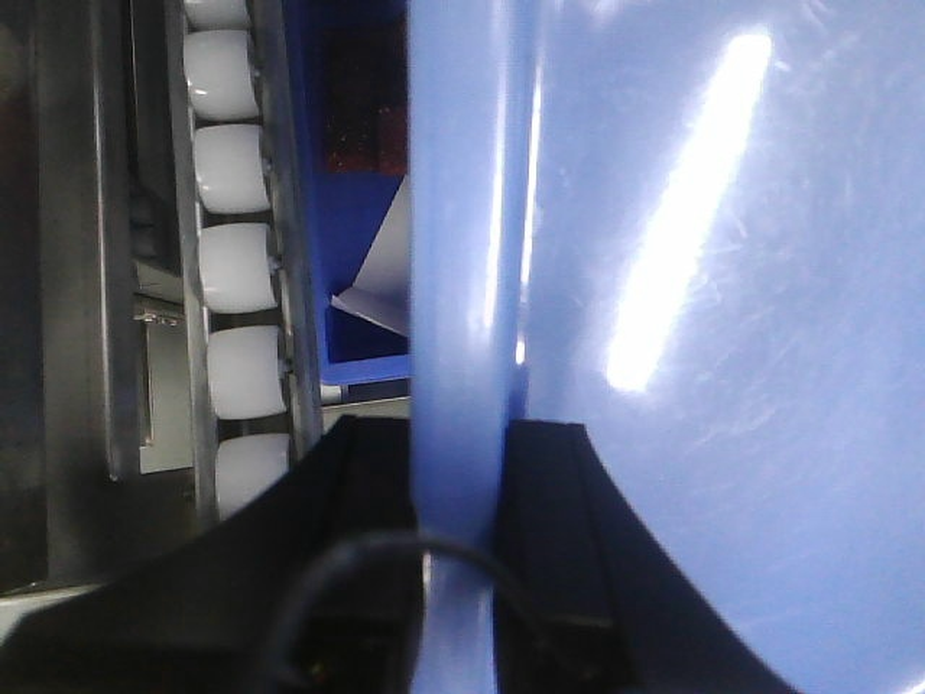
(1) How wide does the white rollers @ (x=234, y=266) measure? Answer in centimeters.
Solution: 2.5 cm
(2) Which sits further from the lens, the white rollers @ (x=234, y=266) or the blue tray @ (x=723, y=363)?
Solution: the white rollers
